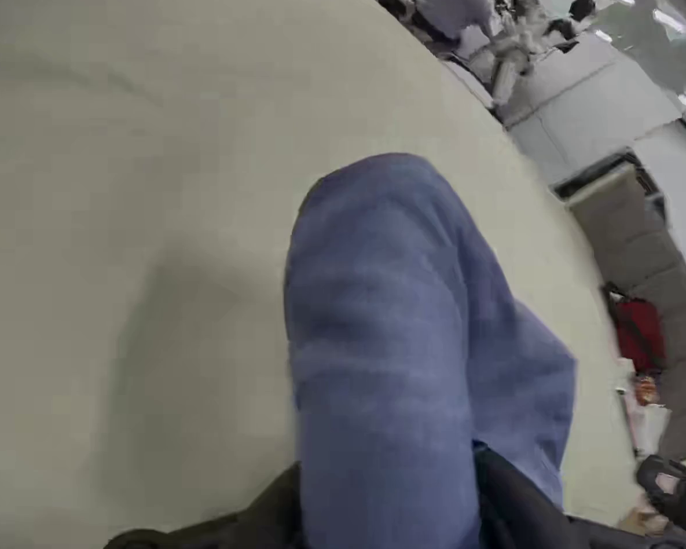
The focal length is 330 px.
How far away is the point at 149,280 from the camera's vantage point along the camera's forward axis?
0.111 m

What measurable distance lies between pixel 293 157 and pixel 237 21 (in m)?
0.157

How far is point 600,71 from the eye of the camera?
85.92 inches

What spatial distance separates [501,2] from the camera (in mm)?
1768

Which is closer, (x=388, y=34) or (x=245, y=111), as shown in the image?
(x=245, y=111)

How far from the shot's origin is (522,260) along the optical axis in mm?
374

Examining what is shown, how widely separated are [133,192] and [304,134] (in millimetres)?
117

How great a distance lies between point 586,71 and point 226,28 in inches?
150.59

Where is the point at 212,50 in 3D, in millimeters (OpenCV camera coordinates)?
(-94, -148, 181)

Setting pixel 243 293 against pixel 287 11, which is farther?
pixel 287 11

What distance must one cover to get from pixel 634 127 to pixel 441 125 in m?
2.917

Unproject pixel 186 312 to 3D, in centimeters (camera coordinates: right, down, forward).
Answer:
(-5.9, 1.3, 11.6)

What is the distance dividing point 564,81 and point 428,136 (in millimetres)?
3623

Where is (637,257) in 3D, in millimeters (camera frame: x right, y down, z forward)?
(1051, -72, 856)

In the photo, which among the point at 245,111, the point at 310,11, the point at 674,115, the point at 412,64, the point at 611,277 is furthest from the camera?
the point at 674,115

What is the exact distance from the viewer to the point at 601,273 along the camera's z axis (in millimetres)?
971

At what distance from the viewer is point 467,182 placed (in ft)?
1.193

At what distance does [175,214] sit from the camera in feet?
0.417

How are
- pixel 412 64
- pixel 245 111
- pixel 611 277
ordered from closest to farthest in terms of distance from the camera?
pixel 245 111 → pixel 412 64 → pixel 611 277

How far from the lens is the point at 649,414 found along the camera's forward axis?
0.566 meters

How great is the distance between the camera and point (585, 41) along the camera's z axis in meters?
2.389

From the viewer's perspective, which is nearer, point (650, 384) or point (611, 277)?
point (650, 384)

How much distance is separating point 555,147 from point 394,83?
9.902 ft
